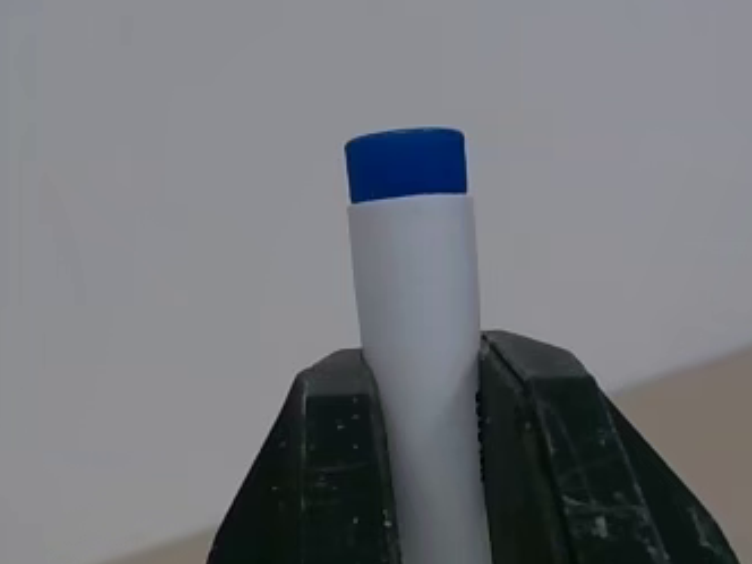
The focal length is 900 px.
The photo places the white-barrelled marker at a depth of 4 inches.
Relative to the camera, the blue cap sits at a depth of 4 inches.
